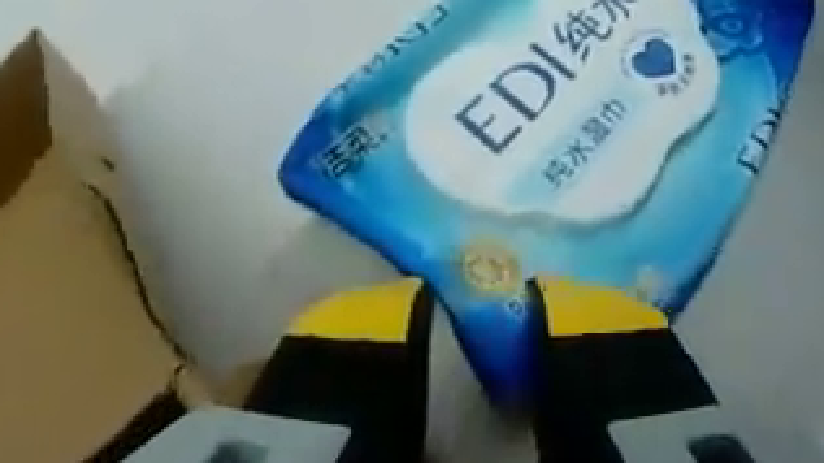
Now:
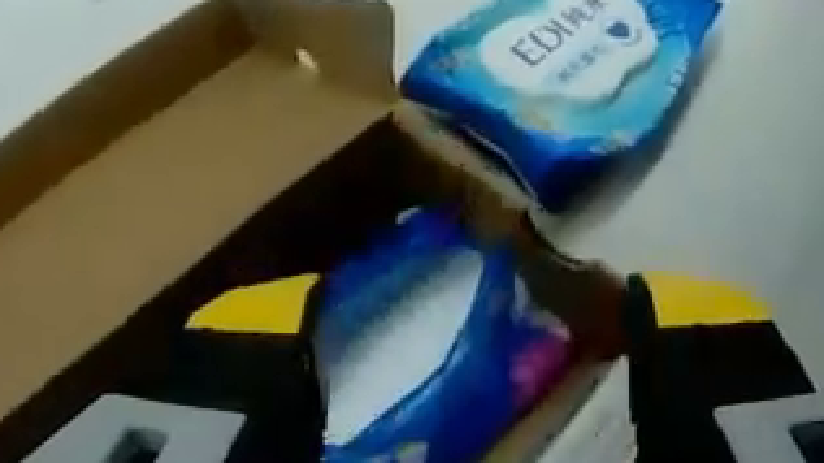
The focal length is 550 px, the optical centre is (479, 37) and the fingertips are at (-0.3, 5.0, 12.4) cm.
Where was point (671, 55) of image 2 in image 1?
[745, 104]
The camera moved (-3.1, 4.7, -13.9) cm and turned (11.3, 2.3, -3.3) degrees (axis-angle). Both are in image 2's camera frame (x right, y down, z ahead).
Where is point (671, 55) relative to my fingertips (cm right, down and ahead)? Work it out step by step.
Match in image 1: (745, 104)
Lens distortion: large, but it mostly cancels out here
Corrected for the turn = (745, 104) rotated by (-11.3, -2.3, 3.3) degrees = (722, 231)
Shift in y = 231 - 55 = 176 px
Pixels from centre = 231 - 37 = 194 px
Depth = (focal length * move down - pixels from centre * move ahead) / shift = (550 * 4.7 - 194 * (-13.9)) / 176 = (2585 - (-2696.6)) / 176 = 5281.6 / 176 = 30.0 cm
Right of the camera: about 11.0 cm
Down from the camera: about 1.0 cm
Offset = (right, down, depth) - fingertips = (11.0, 1.0, 30.0) - (-0.3, 5.0, 12.4) = (11.3, -4.0, 17.6) cm
Between the fingers? no
